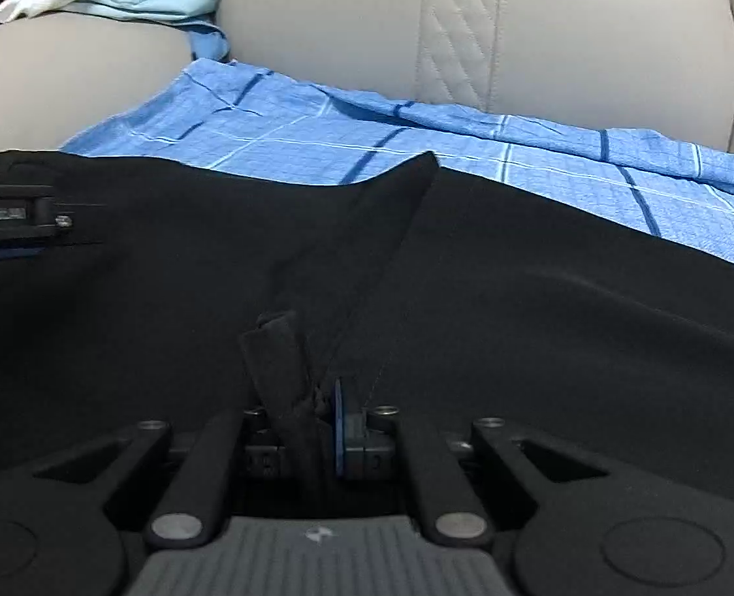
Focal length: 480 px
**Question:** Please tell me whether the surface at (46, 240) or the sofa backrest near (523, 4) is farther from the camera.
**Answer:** sofa backrest near (523, 4)

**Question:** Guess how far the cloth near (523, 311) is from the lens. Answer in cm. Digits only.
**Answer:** 18.7

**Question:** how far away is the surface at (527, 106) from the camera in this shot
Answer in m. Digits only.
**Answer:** 0.468

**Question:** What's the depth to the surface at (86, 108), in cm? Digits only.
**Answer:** 41.5

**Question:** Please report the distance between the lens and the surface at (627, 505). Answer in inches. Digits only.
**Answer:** 2.3

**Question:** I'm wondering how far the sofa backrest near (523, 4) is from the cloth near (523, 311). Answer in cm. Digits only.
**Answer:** 41.5

